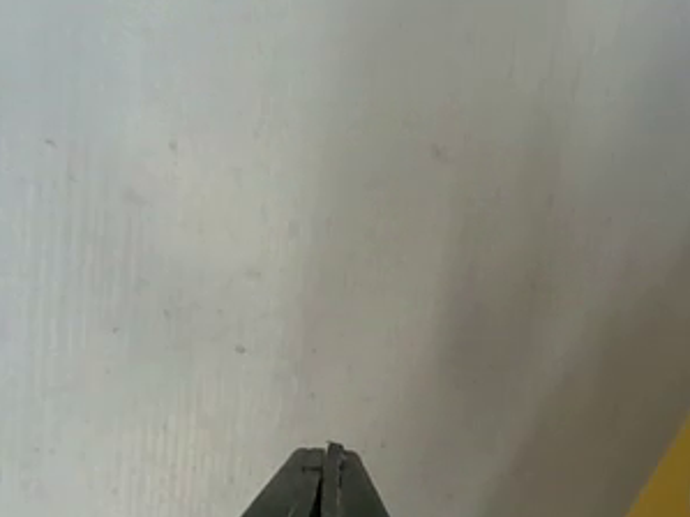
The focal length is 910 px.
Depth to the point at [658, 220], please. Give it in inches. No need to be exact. 12
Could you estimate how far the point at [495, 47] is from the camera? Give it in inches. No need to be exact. 11
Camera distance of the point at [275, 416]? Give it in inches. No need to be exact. 11
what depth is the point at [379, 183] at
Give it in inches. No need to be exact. 11
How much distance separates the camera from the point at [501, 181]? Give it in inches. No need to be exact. 11
